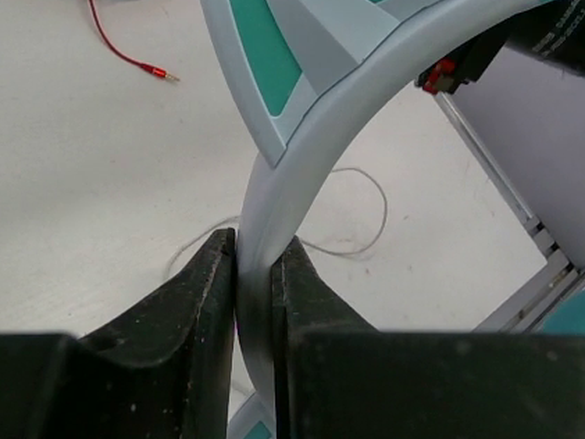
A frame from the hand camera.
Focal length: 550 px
In this photo, of the spot at pixel (198, 92) and the spot at pixel (492, 136), the one closer to the camera is the spot at pixel (198, 92).
In this photo, of the spot at pixel (466, 118) and the spot at pixel (481, 210), the one closer to the camera is the spot at pixel (481, 210).
In this photo, of the spot at pixel (425, 63) and the spot at pixel (450, 281), the one closer to the camera is the spot at pixel (425, 63).
The spot at pixel (516, 135) has a depth from the camera of 690 mm.
The segment joining the spot at pixel (198, 92) and the spot at pixel (450, 281) has a length of 319 mm.
